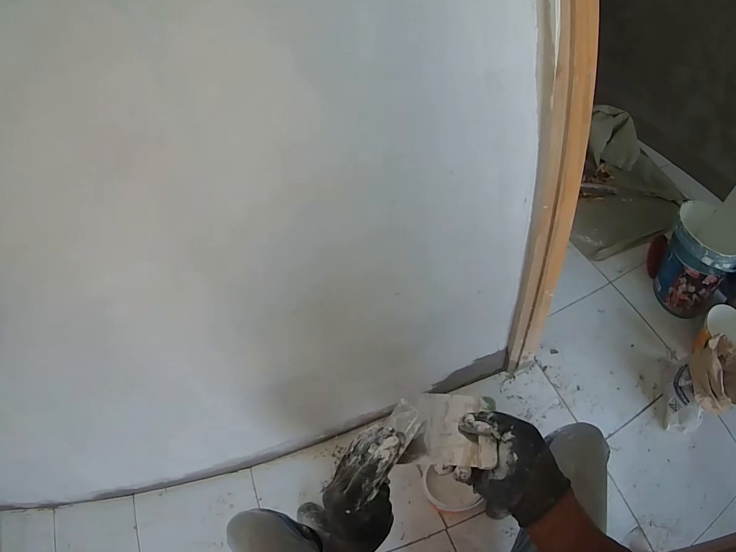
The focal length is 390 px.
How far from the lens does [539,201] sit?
694mm

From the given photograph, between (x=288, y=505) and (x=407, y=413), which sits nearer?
(x=407, y=413)

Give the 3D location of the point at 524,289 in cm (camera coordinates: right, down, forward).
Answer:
(38.3, 3.2, 88.6)

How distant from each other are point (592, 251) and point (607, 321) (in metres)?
0.339

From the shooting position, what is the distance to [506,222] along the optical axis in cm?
72.8

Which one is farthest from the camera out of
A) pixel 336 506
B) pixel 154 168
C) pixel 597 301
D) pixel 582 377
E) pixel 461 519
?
pixel 597 301

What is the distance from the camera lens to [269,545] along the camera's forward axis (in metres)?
0.478

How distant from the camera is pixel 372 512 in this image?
356mm

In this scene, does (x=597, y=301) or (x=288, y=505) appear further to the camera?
(x=597, y=301)

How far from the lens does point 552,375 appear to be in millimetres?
1115

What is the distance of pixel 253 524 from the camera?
51.3 cm

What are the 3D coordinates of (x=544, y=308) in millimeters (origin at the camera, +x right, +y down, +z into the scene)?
(463, 86, 930)

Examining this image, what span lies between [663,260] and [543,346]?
2.007ft

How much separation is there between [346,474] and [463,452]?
0.421 feet

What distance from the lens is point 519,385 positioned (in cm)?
111.8

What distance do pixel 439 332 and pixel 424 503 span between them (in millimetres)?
496

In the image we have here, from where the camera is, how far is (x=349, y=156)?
51.5 cm

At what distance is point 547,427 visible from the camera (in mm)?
997

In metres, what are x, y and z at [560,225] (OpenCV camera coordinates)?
(0.403, -0.105, 0.729)

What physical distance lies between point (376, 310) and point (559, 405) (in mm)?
721

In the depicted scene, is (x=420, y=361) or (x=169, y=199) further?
(x=420, y=361)

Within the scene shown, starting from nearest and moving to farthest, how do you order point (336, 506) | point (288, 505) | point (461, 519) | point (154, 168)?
point (336, 506), point (154, 168), point (461, 519), point (288, 505)

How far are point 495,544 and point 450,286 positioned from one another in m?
0.721
